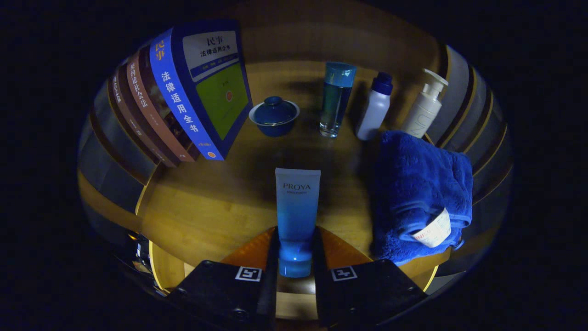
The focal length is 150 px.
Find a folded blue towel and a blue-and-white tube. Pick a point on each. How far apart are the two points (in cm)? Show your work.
Folded blue towel: pixel (420, 192), depth ~ 9.4 cm
Blue-and-white tube: pixel (296, 216), depth ~ 10.9 cm
Gap across the image ~ 10.6 cm
Depth gap = 10.9 - 9.4 = 1.5 cm
Distance = sqrt(gap across the image**2 + depth gap**2) = sqrt(10.6**2 + 1.5**2) = 10.7 cm
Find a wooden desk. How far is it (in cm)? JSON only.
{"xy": [206, 207], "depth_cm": 16.6}
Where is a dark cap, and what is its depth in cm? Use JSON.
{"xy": [383, 84], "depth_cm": 13.9}
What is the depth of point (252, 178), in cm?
19.3
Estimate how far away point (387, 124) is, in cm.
25.9
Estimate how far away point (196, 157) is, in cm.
21.0
